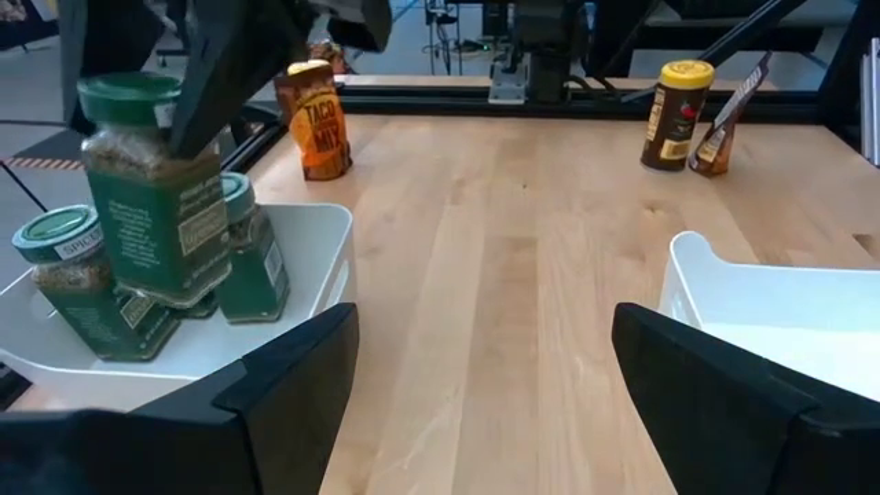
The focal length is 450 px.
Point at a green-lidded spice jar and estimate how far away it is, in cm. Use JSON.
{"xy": [157, 191], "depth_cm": 19.2}
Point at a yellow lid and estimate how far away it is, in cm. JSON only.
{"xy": [685, 74], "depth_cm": 43.6}
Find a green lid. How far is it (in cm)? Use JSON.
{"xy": [62, 234], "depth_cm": 25.7}
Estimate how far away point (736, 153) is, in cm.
52.5
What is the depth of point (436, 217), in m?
0.449
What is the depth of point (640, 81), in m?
0.705
